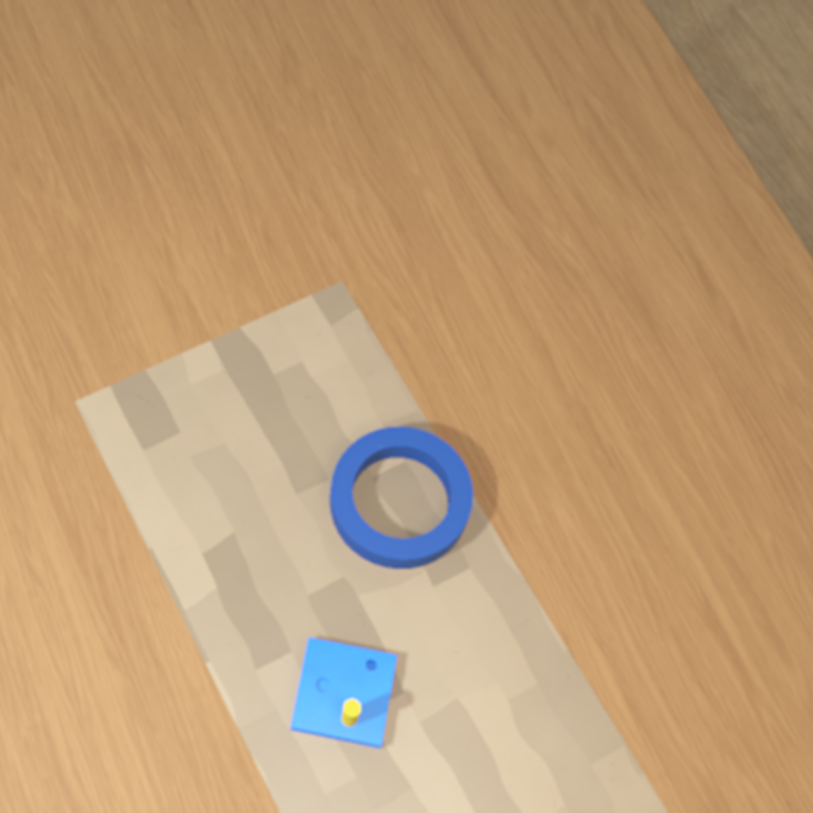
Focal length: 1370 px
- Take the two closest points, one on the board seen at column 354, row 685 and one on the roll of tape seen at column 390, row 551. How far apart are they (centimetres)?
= 6.8
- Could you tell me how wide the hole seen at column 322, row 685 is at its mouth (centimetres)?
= 1.0
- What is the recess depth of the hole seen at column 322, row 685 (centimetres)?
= 0.3
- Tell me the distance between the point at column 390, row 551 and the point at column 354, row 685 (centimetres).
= 10.3
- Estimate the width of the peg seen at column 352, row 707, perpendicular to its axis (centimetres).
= 1.2
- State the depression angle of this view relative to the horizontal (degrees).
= 65
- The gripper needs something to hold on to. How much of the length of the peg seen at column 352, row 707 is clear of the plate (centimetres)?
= 3.6
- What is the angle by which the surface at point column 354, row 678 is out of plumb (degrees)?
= 90
